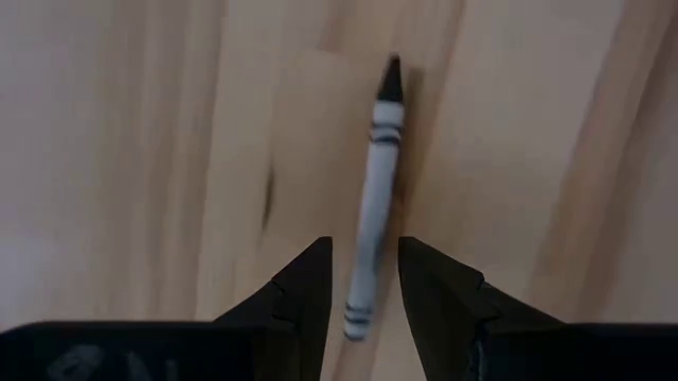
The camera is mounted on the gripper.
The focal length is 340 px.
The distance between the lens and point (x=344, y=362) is 12.8 centimetres.
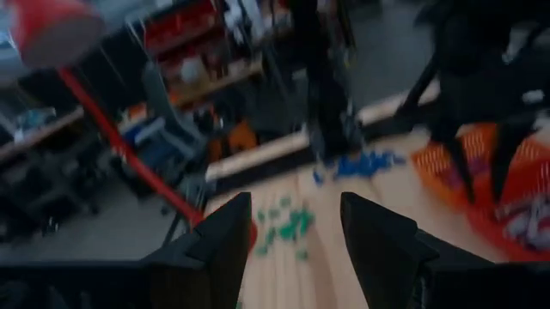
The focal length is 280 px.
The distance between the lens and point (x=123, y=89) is 402.4 centimetres.
